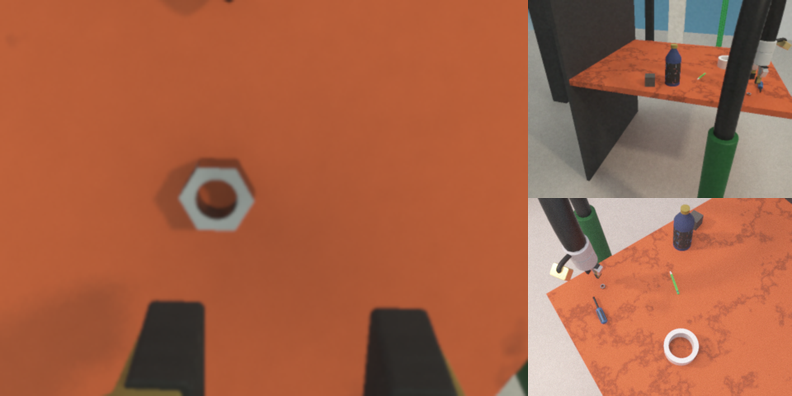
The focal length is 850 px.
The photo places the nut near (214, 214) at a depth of 21.4 centimeters.
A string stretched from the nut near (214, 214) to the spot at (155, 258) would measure 2.3 centimeters.
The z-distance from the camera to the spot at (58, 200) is 22.0 centimeters.
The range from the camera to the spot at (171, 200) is 21.9 centimeters.
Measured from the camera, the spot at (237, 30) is 20.4 centimeters away.
